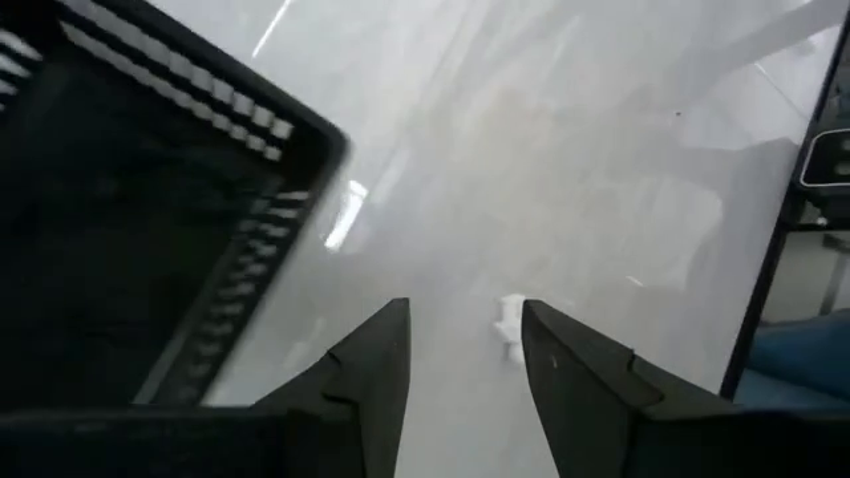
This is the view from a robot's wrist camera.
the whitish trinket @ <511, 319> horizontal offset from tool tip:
right by 0.032 meters
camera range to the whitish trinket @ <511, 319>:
0.219 meters
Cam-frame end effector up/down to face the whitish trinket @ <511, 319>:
down
